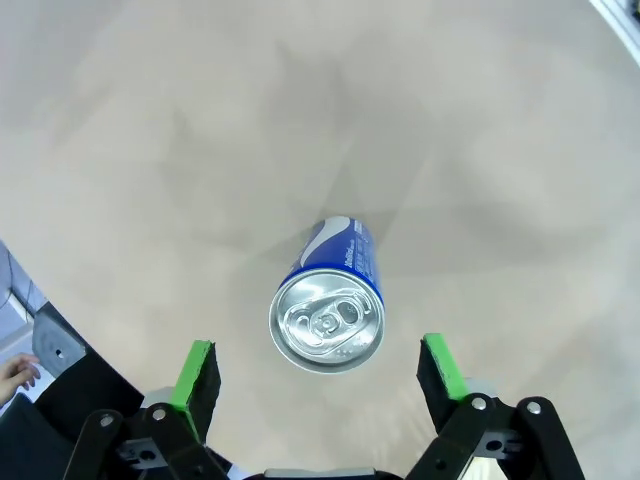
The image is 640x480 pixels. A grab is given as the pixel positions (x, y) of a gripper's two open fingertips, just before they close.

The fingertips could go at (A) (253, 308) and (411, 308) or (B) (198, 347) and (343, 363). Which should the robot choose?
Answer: A

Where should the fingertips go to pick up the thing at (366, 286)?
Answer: [[261, 285], [401, 309]]

